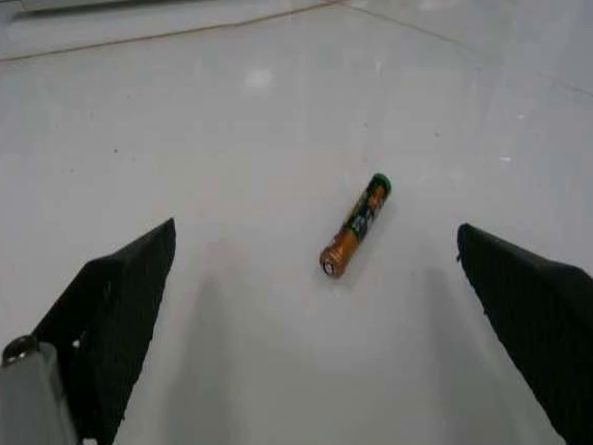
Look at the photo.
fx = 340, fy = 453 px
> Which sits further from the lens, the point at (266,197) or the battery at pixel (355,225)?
point at (266,197)
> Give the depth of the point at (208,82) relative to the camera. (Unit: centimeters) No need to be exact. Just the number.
22
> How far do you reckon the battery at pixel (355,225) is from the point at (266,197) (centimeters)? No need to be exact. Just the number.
4
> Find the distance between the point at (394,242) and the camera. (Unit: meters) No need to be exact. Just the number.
0.13
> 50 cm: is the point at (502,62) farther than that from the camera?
no
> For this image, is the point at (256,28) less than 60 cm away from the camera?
yes
